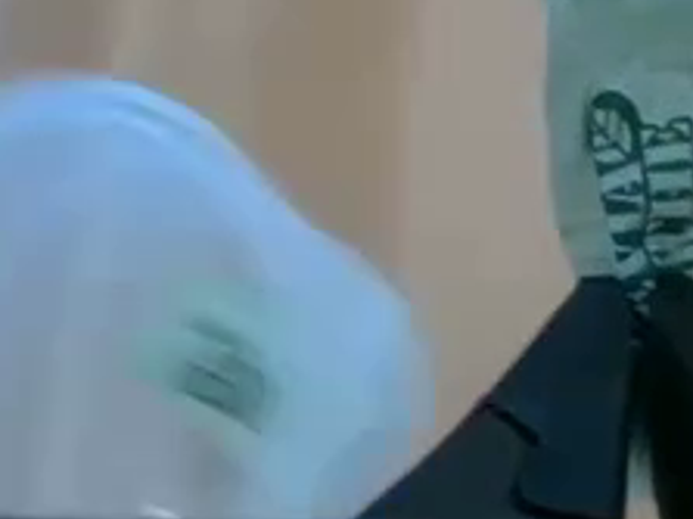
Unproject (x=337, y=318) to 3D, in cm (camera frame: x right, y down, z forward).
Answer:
(-0.1, 1.3, 24.2)

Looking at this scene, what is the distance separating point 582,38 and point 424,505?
56mm

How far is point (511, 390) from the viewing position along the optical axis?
0.078m

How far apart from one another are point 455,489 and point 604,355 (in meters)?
0.024

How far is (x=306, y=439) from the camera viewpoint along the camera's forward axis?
235 mm

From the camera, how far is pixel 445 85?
244 mm

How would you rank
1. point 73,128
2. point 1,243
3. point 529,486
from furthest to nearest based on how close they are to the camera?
point 1,243 → point 73,128 → point 529,486

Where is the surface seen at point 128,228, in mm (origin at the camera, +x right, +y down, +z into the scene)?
(-50, -8, 250)

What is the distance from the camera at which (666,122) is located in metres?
0.099

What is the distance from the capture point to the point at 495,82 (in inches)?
9.39

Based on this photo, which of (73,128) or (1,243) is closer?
(73,128)

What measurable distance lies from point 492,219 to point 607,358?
15.3cm

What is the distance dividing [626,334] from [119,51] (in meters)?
0.232

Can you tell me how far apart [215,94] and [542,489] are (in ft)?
0.737

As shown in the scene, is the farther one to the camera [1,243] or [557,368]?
[1,243]

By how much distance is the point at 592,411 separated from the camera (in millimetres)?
73

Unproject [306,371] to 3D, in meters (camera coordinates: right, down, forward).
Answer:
(-0.008, 0.025, 0.239)

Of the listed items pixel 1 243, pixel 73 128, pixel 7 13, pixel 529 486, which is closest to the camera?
pixel 529 486

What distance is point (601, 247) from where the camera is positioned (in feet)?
0.335

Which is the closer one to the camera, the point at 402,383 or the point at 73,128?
the point at 73,128

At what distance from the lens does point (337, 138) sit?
0.255 meters

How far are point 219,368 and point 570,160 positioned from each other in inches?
6.39

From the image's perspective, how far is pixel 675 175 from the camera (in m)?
0.100
